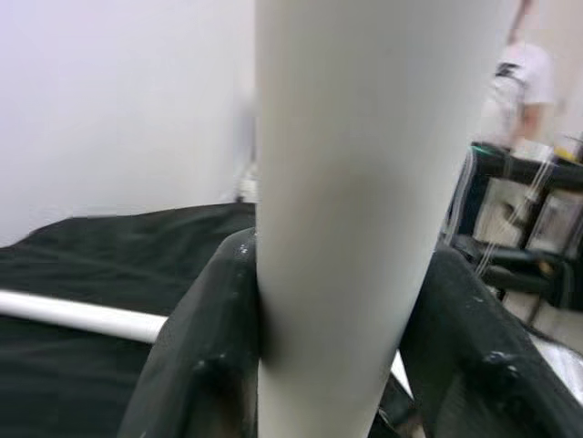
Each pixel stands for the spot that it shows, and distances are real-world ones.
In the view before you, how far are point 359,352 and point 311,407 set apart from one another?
0.020m

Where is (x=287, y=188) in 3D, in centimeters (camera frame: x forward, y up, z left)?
(5.8, 0.4, 0.1)

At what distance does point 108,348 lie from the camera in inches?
17.67

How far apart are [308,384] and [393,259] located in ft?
0.113

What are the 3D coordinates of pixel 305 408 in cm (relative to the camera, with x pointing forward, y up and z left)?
(7.9, -4.3, -0.3)

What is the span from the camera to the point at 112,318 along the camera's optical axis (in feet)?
1.596

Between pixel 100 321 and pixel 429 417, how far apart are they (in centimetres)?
51.3

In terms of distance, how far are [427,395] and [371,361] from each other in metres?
0.012

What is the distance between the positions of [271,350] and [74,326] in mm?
516

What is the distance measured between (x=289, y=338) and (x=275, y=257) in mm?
18

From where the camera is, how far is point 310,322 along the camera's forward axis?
0.216ft

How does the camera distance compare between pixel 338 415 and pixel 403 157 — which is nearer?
pixel 403 157

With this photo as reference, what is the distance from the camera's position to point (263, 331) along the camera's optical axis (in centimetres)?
7.4

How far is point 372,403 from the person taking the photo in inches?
3.30

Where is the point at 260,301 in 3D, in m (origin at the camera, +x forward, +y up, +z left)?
(0.071, -0.017, 0.006)

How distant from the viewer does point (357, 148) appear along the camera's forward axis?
0.053m

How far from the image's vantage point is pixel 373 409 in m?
0.087

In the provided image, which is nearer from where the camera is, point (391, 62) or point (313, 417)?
point (391, 62)

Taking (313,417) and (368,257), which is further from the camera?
(313,417)

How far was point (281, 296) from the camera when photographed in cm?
6.6

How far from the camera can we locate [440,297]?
6.5 cm
